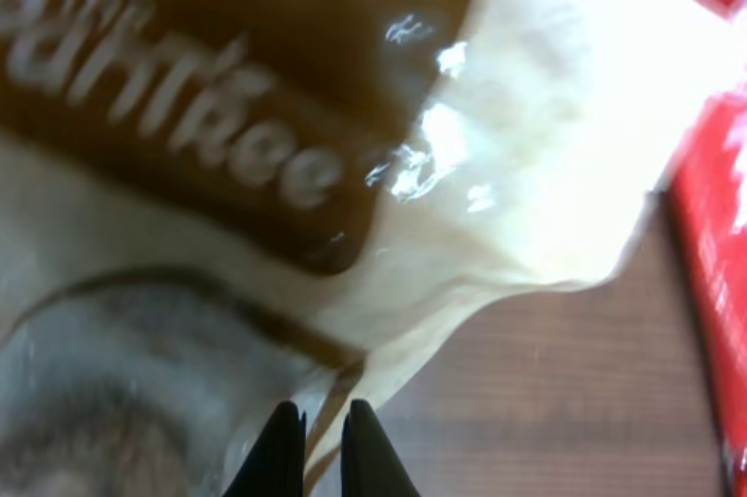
- If the arm on the image's left takes whichever of the two is further left, which does it take, the red packet @ (726, 186) or the beige plastic snack pouch @ (372, 164)?
= the beige plastic snack pouch
- If you numbered the beige plastic snack pouch @ (372, 164) and the red packet @ (726, 186) from left to right, which would get number 1: the red packet @ (726, 186) or the beige plastic snack pouch @ (372, 164)?
= the beige plastic snack pouch
